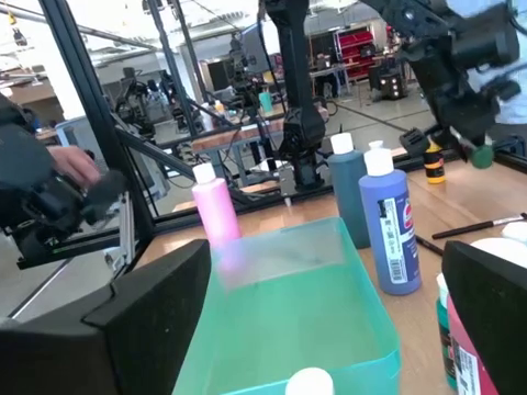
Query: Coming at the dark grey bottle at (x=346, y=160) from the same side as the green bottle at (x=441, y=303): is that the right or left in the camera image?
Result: right
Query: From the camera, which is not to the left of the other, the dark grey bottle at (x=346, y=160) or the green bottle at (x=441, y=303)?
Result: the green bottle
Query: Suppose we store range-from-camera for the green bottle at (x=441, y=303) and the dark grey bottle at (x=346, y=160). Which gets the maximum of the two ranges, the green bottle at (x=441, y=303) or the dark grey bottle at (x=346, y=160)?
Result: the dark grey bottle
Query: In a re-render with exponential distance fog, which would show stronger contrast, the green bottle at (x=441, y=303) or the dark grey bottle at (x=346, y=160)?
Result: the green bottle
